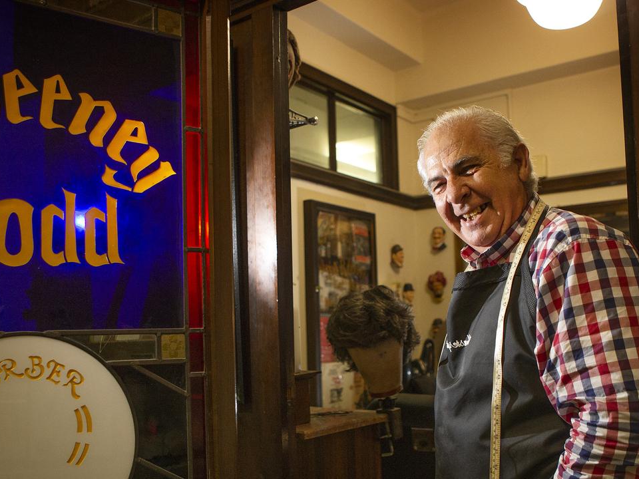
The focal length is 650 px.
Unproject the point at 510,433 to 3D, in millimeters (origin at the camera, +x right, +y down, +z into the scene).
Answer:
(383, 388, 1298)

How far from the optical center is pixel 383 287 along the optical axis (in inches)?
108

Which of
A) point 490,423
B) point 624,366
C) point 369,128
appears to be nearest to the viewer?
point 624,366

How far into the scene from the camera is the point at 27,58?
1.55m

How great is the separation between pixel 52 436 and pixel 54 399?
0.08 metres

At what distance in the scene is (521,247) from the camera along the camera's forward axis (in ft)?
4.54

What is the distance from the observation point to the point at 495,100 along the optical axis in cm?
623

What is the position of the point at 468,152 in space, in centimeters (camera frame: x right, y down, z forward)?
(34, -20, 148)

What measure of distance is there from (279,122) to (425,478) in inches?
68.4

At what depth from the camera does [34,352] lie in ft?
4.86

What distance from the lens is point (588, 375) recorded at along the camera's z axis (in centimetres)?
112

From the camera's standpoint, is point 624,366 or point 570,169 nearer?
point 624,366

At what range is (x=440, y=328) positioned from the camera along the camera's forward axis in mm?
6354

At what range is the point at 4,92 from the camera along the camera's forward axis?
152 centimetres

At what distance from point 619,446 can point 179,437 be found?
1048 millimetres

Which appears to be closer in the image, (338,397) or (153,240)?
(153,240)

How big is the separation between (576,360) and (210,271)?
0.99 meters

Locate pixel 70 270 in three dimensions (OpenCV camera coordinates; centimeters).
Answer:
(-58, 7, 155)

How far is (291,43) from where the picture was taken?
216cm

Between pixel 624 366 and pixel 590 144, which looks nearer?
pixel 624 366

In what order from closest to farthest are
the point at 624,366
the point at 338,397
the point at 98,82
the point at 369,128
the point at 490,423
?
the point at 624,366, the point at 490,423, the point at 98,82, the point at 338,397, the point at 369,128

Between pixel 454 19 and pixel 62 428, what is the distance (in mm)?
5711

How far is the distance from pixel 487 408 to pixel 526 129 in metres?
5.28
